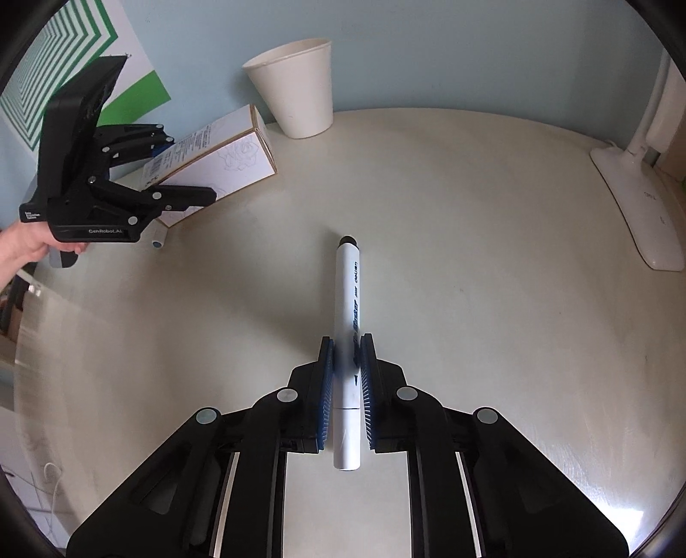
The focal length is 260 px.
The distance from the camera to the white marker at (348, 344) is 0.13 meters.
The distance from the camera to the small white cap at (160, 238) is 0.21 meters.
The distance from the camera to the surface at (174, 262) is 0.20 meters.
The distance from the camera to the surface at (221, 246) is 0.20 meters.
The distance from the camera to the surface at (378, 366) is 0.10 meters.
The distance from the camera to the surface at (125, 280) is 0.20 meters.
